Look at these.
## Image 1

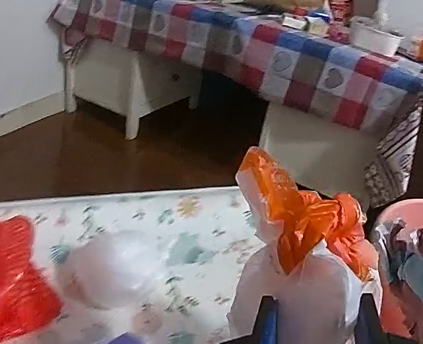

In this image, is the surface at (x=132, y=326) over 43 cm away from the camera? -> no
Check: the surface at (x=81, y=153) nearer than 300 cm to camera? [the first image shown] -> yes
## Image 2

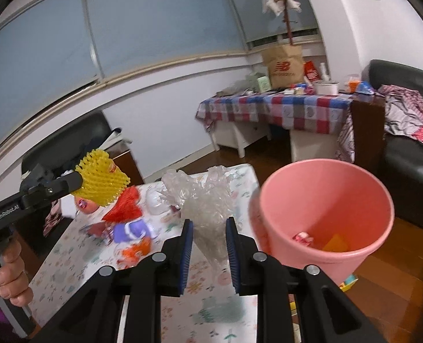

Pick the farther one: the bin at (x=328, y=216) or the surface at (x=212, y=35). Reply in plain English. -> The surface at (x=212, y=35) lies farther out.
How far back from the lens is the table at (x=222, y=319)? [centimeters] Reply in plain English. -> Depth: 14.9 cm.
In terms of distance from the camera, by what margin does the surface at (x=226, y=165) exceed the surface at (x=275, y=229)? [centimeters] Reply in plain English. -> Estimated 134.7 cm.
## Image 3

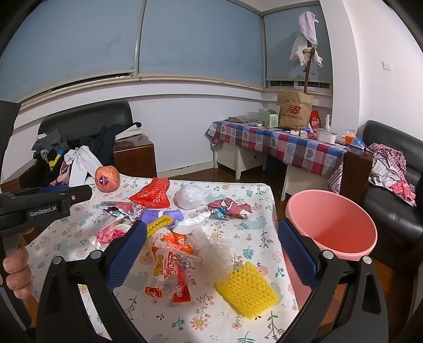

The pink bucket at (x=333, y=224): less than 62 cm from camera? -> yes
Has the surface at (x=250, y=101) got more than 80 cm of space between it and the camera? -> yes
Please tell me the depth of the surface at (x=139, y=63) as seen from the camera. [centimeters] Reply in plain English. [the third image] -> Approximately 105.9 cm.
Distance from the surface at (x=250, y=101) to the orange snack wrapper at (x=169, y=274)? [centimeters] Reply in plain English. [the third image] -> About 209.9 cm, straight-line.
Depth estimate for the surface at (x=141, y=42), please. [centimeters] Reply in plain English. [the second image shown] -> I'd estimate 113.8 cm.
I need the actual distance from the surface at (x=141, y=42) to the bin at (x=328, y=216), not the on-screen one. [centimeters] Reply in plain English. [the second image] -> Approximately 168.3 cm.
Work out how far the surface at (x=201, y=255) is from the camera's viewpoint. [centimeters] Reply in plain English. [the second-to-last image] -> Somewhere near 24.8 cm.
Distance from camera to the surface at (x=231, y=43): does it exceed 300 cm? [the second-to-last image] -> no
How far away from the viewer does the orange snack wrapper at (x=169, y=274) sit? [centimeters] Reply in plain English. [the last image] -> Depth: 17.0 cm.
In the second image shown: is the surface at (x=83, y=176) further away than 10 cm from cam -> yes
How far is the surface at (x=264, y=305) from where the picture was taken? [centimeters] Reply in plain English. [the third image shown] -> Around 14.2 cm.
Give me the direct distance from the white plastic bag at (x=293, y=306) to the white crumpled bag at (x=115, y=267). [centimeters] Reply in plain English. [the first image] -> Estimated: 18.2 cm.
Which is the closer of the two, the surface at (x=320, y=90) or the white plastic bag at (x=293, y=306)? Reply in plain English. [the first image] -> The white plastic bag at (x=293, y=306) sits closer.
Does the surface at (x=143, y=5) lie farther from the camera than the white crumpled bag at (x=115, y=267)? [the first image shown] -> yes
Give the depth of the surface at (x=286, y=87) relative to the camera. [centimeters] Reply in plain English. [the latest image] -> It's about 170.1 cm away.
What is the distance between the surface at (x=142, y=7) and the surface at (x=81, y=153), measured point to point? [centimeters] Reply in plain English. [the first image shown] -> Close to 54.7 cm.
